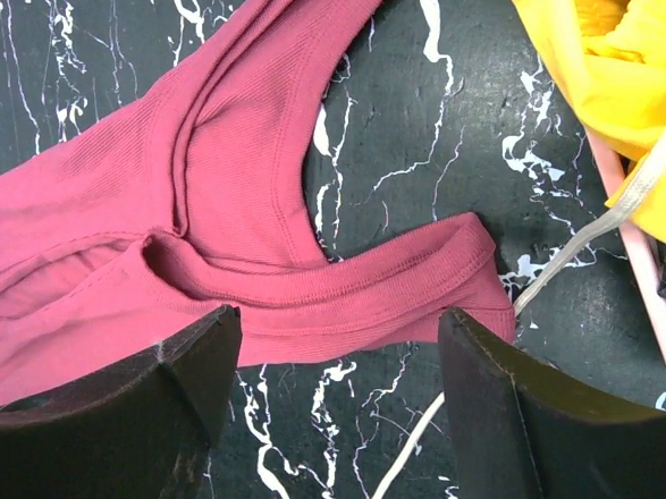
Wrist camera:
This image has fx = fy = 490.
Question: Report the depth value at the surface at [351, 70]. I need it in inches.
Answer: 10 in, roughly.

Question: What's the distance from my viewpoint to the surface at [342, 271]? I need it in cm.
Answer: 26 cm from the camera.

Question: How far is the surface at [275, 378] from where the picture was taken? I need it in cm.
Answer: Roughly 31 cm.

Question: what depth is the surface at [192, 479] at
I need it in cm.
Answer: Depth: 11 cm.

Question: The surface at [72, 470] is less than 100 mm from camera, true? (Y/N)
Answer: Y

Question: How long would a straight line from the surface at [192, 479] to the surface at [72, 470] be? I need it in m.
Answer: About 0.05 m apart.

